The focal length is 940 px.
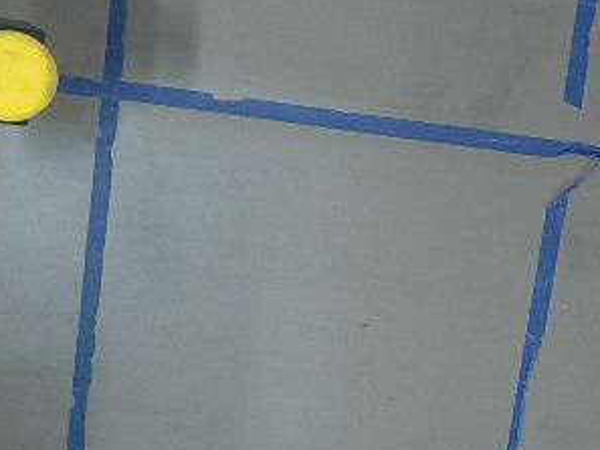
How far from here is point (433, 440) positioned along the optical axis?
510mm

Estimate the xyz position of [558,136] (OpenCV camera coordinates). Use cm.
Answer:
(13.6, -4.7, 48.1)

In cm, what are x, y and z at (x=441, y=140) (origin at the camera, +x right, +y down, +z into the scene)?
(7.5, -4.5, 49.1)

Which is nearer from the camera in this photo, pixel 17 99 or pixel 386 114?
pixel 17 99

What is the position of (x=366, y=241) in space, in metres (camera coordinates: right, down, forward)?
(0.036, 0.009, 0.503)

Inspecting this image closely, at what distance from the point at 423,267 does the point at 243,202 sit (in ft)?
0.34

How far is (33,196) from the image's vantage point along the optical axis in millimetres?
526

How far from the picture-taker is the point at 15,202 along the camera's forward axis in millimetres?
528

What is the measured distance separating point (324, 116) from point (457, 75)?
0.241ft

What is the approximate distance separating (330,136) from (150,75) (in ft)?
0.33

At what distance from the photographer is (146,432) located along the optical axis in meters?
0.53

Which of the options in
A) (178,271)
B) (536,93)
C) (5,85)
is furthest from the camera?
(178,271)

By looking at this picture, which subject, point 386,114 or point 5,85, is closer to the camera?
point 5,85

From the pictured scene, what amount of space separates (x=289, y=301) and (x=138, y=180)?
0.10 meters

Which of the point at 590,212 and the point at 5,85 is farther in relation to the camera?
the point at 590,212

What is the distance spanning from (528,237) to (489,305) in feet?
0.14

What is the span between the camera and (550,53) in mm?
477

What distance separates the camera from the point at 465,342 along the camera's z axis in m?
0.50

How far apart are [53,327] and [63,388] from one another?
34 mm

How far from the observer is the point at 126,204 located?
0.52 meters

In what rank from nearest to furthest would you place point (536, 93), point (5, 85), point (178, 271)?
point (5, 85) → point (536, 93) → point (178, 271)

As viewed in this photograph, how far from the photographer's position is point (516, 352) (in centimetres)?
49.8

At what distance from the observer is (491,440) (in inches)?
19.88
